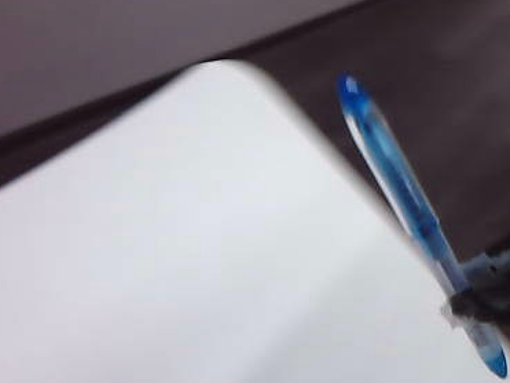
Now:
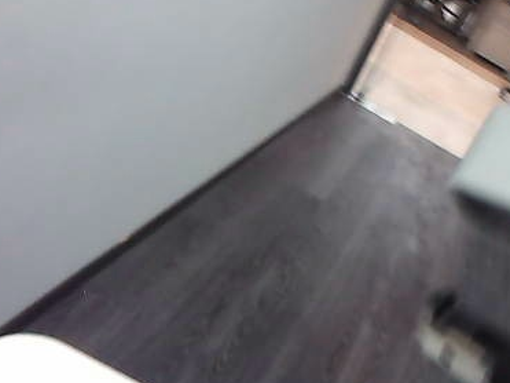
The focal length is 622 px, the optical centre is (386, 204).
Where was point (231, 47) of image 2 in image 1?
out of view
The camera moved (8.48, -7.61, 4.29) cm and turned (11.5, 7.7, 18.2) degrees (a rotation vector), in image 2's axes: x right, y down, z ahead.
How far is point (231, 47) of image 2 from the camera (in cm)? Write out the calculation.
In image 1: out of view, so can't triangulate
Depth ≈ 150.2 cm
